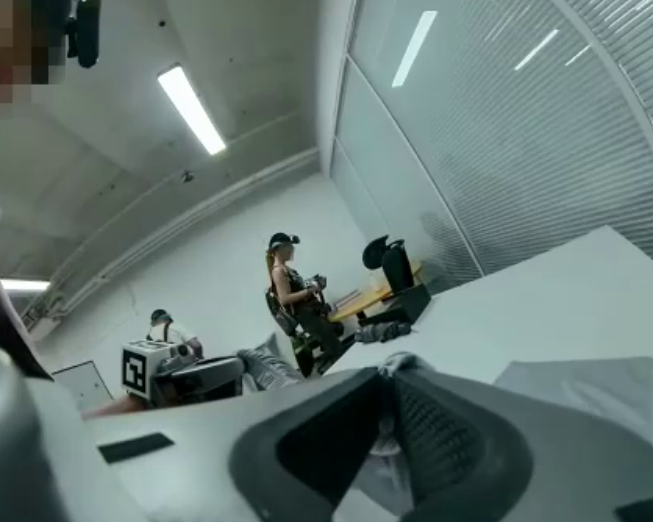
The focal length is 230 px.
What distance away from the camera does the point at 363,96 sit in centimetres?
150.6

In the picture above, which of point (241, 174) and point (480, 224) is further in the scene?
point (241, 174)

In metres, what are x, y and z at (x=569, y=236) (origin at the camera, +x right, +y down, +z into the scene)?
(0.925, -0.080, 0.602)

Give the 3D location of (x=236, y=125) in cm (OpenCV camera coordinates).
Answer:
(-137.4, -188.4, 314.9)

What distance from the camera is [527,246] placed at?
842mm

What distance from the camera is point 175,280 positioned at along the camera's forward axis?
3370 millimetres

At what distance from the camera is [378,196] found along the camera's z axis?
85.55 inches

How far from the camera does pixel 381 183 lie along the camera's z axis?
1974 mm

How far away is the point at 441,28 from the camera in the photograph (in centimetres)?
64.4

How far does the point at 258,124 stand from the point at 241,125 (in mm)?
262

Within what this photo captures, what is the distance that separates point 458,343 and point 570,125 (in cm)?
77.4

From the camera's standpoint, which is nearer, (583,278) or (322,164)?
(583,278)

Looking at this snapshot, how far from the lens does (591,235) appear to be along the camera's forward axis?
417 millimetres

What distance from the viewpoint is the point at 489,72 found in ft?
1.907

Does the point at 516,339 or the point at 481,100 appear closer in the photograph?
the point at 516,339

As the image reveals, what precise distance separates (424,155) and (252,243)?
274.8 cm

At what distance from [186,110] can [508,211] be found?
2.456 meters
